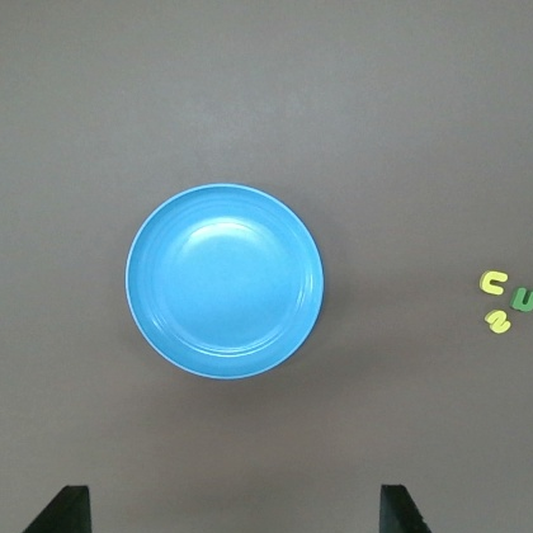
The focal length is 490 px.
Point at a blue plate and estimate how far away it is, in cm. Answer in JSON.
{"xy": [226, 272], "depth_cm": 51.0}
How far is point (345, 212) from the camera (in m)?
0.501
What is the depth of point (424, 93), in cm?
47.6
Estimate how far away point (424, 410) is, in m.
0.547
